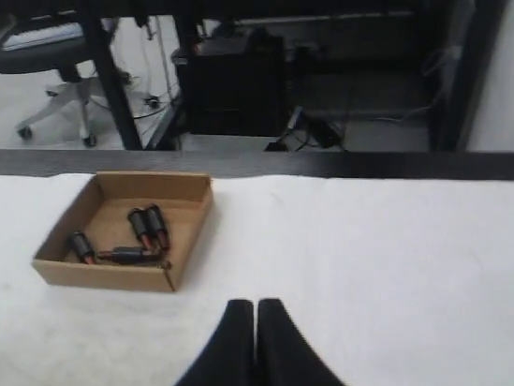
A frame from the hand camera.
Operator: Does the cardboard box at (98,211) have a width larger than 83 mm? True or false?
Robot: true
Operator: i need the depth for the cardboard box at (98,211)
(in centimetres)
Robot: 57.0 cm
